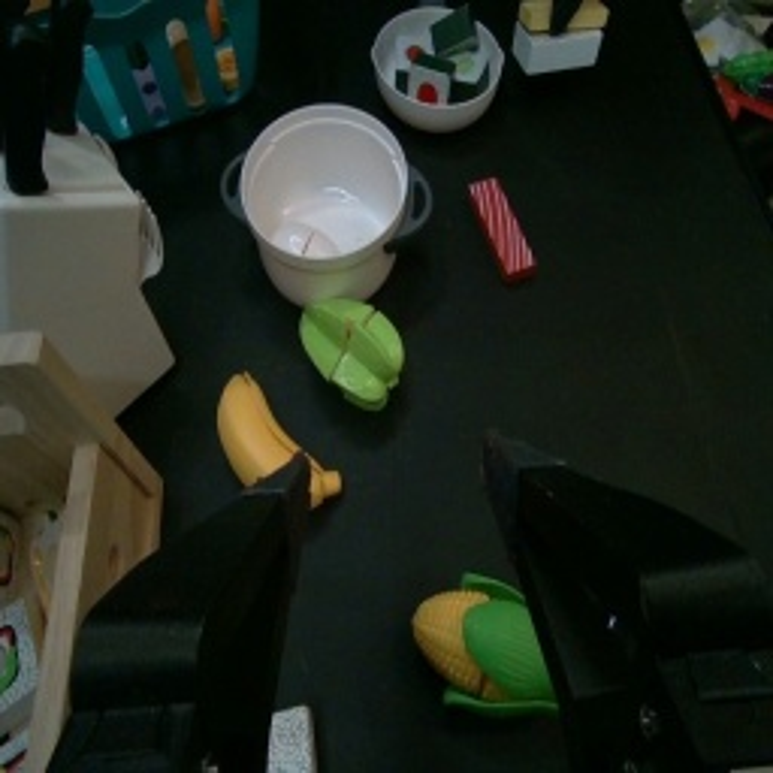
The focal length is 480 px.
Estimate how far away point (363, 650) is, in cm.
28.0
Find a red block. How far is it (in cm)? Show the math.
Pixel: (499, 227)
Endpoints: (487, 235), (517, 221)
Size in the image = sqrt((517 - 487)^2 + (235 - 221)^2) = 33 px
True size ≈ 2.8 cm
Depth = focal length * true size / size in the image = 480 * 2.8 / 33 = 40.7 cm
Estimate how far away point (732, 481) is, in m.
0.323
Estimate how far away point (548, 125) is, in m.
0.454
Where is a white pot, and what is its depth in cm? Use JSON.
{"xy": [324, 191], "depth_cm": 40.0}
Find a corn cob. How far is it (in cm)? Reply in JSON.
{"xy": [493, 644], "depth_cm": 23.8}
